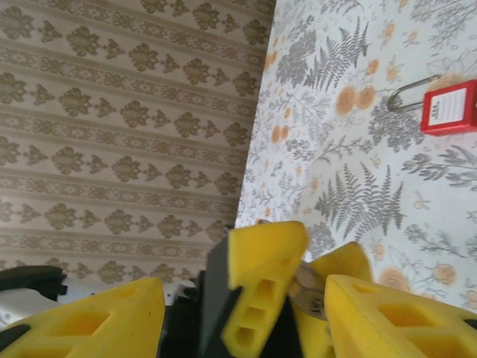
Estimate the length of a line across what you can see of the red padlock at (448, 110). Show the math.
Actual size ~ 4.0 cm
Edge pixels: (448, 86), (448, 133)
Size in the image = 133 - 86 = 47 px
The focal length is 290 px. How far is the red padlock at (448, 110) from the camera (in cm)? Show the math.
Depth = focal length * actual size / size in the image = 290 * 4.0 / 47 = 24.7 cm
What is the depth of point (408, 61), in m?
0.32
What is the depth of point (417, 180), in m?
0.29
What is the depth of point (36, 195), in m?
0.69
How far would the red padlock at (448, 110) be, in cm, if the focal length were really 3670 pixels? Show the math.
Depth = focal length * actual size / size in the image = 3670 * 4.0 / 47 = 312.3 cm
